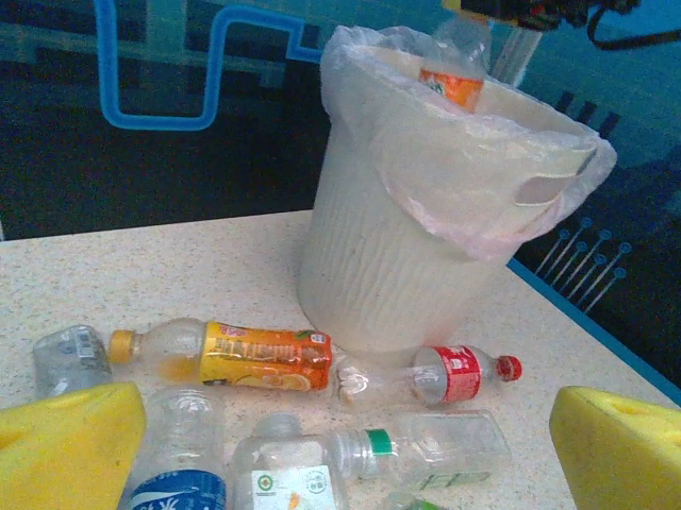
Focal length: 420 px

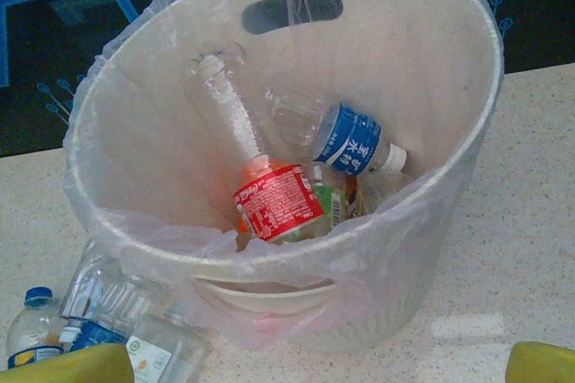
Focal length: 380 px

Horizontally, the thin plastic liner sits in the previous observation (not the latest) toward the right.
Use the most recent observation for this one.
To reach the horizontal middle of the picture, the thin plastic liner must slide right.
